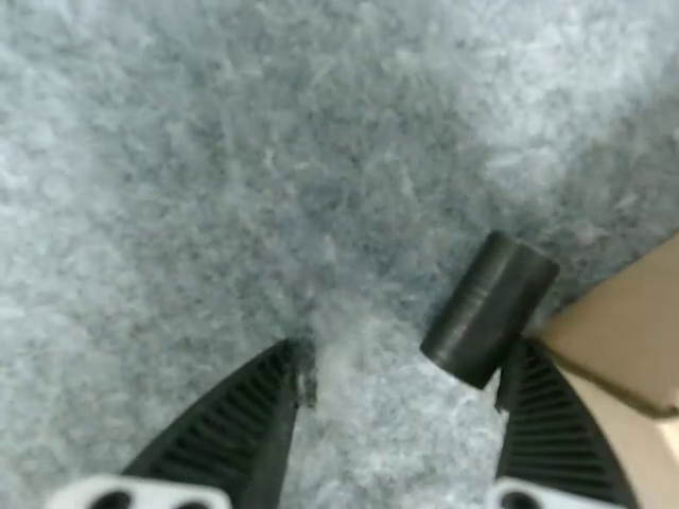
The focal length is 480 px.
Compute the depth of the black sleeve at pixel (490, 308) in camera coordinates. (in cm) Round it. 11cm
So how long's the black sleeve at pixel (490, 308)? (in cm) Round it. 3cm
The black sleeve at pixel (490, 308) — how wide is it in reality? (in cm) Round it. 2cm
